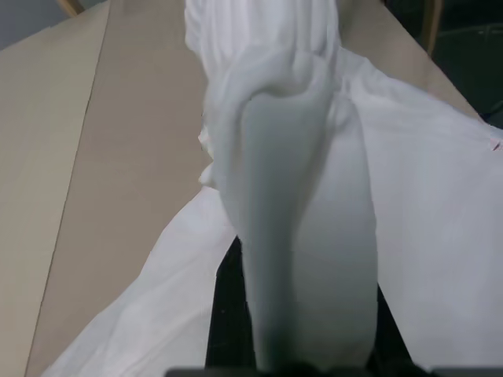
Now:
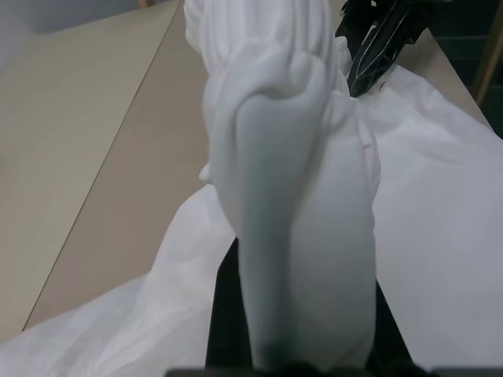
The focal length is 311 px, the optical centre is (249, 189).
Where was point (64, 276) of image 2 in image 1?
[51, 325]
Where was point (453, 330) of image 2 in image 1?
[451, 296]
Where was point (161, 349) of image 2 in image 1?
out of view
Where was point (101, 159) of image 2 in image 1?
[64, 191]
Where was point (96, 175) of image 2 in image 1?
[61, 209]
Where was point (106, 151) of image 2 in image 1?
[67, 181]
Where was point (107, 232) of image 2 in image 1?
[86, 269]
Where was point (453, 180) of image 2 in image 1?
[424, 143]
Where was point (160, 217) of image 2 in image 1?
[138, 241]
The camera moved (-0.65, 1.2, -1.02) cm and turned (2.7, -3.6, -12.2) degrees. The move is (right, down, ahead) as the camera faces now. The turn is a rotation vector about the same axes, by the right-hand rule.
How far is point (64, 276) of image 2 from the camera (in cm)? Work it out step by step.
Match in image 1: (51, 325)
Lens distortion: small
With the camera's turn undone = (51, 325) rotated by (-2.7, 3.6, 12.2) degrees = (49, 295)
Parallax in y = 295 - 276 = 19 px
Pixels from centre = 295 - 189 = 106 px
Depth = (focal length * move down - pixels from centre * move ahead) / parallax = (311 * 1.2 - 106 * (-1.02)) / 19 = (373.2 - (-108.12)) / 19 = 481.32 / 19 = 25.3 cm
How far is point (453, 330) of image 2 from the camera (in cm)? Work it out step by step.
Match in image 1: (451, 296)
Lens distortion: small
With the camera's turn undone = (451, 296) rotated by (-2.7, 3.6, 12.2) degrees = (454, 363)
Parallax in y = 363 - 330 = 33 px
Pixels from centre = 363 - 189 = 174 px
Depth = (focal length * move down - pixels from centre * move ahead) / parallax = (311 * 1.2 - 174 * (-1.02)) / 33 = (373.2 - (-177.48)) / 33 = 550.68 / 33 = 16.7 cm
